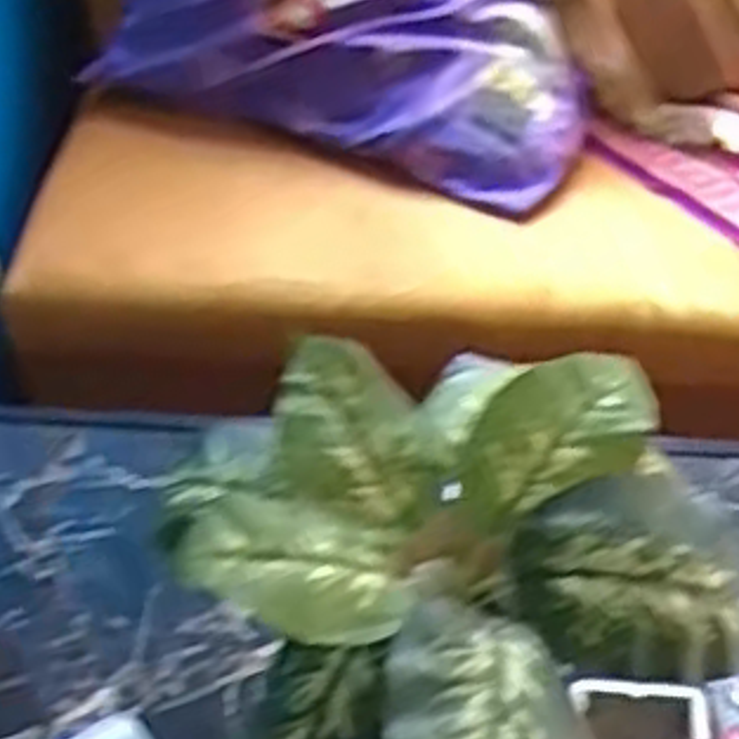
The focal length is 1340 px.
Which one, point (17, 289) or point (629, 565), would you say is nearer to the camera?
point (629, 565)

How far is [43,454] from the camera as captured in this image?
127.5 cm

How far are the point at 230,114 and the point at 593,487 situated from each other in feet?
3.241

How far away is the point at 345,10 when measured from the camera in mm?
1623

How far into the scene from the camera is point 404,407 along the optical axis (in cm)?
87.4

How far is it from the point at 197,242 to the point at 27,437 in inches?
14.32

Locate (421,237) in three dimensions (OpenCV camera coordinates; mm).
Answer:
(61, -151, 1537)

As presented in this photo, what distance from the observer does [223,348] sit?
1648 millimetres

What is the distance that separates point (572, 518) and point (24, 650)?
542mm

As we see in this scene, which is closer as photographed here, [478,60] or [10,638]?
[10,638]

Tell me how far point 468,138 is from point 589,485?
2.797 ft

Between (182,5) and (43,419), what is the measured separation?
1.956ft

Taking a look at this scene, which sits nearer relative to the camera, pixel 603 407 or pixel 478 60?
pixel 603 407

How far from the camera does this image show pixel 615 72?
5.314ft

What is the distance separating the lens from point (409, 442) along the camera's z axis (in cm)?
86.2

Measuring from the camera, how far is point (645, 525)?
82.6 centimetres

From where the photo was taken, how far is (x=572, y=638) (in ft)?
2.638

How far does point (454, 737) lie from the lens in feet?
2.356

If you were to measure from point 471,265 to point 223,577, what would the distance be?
2.628ft

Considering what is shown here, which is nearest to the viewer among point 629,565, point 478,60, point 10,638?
point 629,565

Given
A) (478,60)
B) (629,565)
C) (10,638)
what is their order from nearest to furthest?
(629,565) → (10,638) → (478,60)

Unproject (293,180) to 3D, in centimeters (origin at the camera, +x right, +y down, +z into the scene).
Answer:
(-8.7, -22.3, 159.8)

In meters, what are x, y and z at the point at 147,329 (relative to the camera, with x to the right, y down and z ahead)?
(-0.266, -0.048, 1.649)
